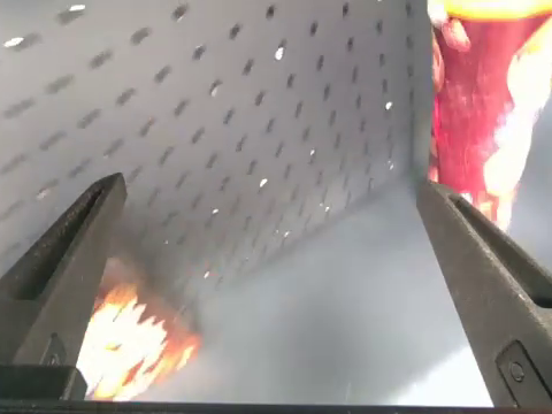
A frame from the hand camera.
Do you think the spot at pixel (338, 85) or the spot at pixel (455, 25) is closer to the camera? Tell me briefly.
The spot at pixel (455, 25), it seems.
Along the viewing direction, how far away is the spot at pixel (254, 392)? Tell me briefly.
0.304 m, roughly.
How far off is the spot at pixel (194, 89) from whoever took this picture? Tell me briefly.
The depth is 0.240 m.
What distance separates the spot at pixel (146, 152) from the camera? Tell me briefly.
Roughly 0.250 m.
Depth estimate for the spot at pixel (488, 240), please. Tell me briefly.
0.099 m, roughly.
